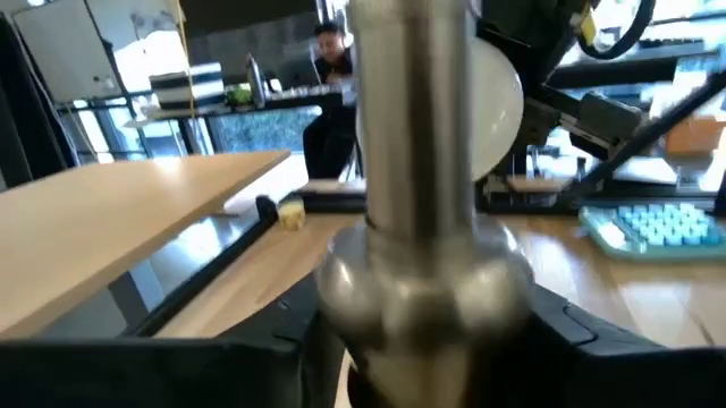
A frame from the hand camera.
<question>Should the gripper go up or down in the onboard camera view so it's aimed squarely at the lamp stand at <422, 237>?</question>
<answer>up</answer>
